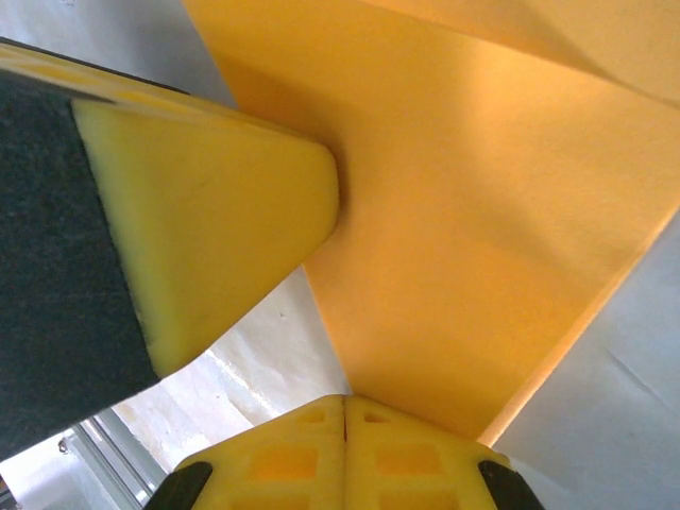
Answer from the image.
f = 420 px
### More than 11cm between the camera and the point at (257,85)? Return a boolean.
false

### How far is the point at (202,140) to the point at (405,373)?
5.5cm

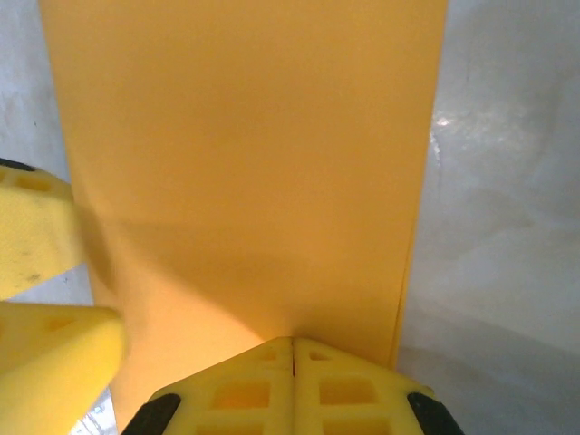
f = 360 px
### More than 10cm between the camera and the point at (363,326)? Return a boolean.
false

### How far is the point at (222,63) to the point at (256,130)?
1.9cm

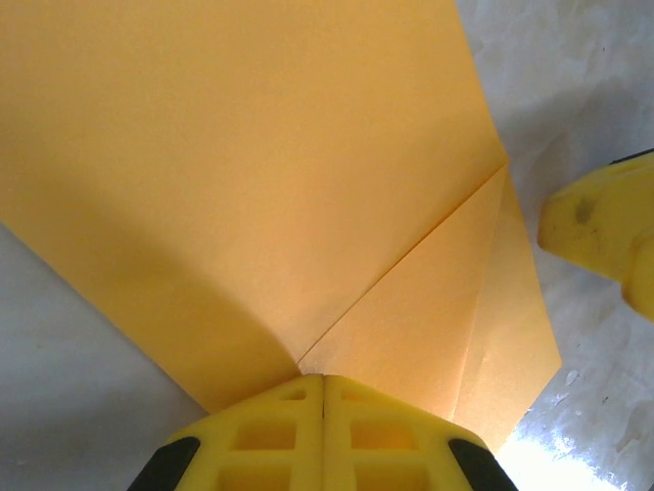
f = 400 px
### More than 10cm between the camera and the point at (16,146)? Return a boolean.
false

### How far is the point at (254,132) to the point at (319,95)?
1.6cm

